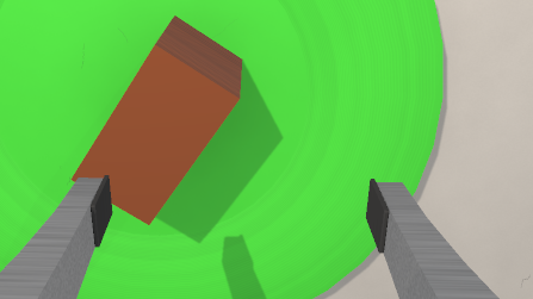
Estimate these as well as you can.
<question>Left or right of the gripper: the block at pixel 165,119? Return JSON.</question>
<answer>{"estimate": "left"}</answer>
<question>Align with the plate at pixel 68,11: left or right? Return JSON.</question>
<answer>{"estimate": "left"}</answer>
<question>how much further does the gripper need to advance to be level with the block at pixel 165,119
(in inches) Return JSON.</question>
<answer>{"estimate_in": 2.2}</answer>
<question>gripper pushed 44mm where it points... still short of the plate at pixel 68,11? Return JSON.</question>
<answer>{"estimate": true}</answer>
